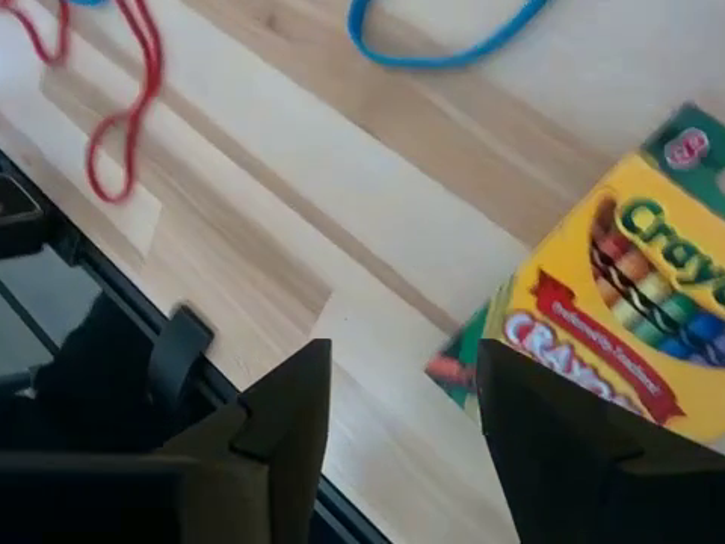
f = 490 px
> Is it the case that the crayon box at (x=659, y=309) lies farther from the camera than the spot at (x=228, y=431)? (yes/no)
yes
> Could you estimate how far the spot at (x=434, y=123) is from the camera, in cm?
16.5 centimetres
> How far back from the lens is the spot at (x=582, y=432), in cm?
6.5 centimetres
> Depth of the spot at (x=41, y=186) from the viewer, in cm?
29.1 centimetres
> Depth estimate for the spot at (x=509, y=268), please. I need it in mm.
162 millimetres
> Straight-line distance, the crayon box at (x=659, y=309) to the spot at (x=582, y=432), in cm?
8.6 centimetres
